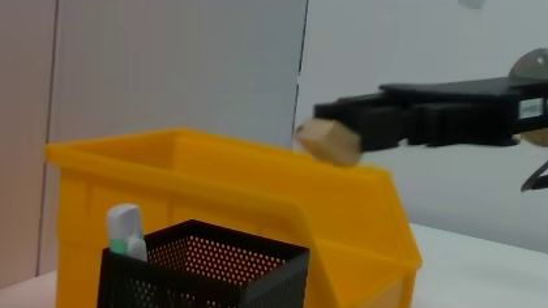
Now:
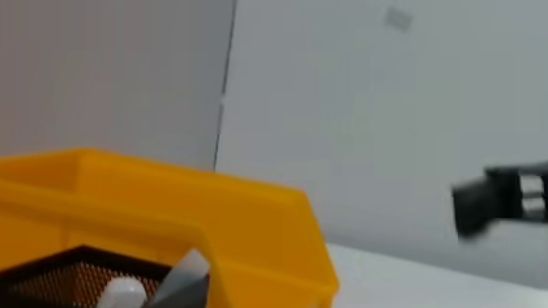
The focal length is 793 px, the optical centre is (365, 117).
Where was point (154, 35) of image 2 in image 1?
[237, 20]
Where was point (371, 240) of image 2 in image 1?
[445, 219]
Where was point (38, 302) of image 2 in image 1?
[160, 271]
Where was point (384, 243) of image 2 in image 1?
[458, 222]
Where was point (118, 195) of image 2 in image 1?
[211, 173]
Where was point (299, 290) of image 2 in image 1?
[384, 265]
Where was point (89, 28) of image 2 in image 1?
[179, 13]
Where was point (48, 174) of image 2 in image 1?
[148, 153]
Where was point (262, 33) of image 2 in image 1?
[338, 15]
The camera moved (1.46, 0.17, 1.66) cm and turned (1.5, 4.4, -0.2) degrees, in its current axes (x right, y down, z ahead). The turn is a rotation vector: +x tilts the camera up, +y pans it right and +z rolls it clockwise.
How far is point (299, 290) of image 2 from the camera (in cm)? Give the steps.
In image 1: (384, 265)
Lens distortion: small
Without the rotation = (384, 265) rotated by (-1.5, -4.4, 0.2) degrees = (322, 287)
Shift in x = 322 - 299 = 23 px
Pixels from centre = 322 - 365 = -43 px
Depth = (focal length * move right - pixels from centre * move ahead) / shift = (793 * 1.46 - (-43) * 1.66) / 23 = (1157.78 - (-71.38)) / 23 = 1229.16 / 23 = 53.4 cm
